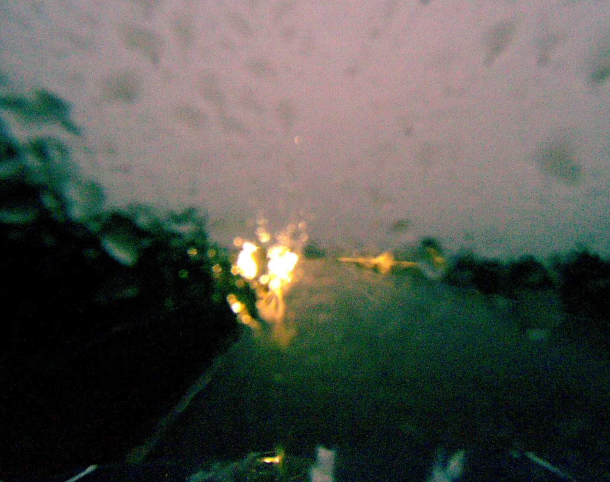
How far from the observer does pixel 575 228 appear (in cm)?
231

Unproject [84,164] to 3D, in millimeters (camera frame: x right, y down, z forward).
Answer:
(-5133, -1775, 9711)

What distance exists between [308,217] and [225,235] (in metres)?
29.8

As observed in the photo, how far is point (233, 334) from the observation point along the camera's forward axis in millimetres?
8502

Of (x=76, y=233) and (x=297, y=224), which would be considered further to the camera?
(x=76, y=233)

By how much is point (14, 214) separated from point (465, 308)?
9.56 meters

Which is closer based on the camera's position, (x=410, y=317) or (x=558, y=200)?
(x=558, y=200)

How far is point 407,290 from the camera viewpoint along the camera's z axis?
48.3ft

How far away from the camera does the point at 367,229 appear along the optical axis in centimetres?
280

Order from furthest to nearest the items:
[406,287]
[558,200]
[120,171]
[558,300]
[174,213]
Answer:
[174,213]
[406,287]
[120,171]
[558,300]
[558,200]

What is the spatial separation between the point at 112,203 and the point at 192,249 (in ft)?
51.7

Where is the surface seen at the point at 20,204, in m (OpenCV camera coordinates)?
(-4.52, -0.56, 6.64)

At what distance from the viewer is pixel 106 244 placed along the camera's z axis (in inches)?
590

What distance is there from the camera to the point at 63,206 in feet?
27.2

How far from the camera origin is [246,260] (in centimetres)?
6549

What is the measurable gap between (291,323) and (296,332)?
1095mm

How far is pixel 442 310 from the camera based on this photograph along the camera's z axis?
32.4 ft

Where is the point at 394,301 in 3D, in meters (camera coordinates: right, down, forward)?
(2.74, 1.84, 11.78)

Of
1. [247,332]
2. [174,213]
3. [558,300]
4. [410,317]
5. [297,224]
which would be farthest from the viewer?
[174,213]

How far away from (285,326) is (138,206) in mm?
7710

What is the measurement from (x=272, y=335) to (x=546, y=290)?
704cm

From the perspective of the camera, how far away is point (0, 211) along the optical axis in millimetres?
6133

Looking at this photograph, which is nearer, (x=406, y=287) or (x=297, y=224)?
(x=297, y=224)
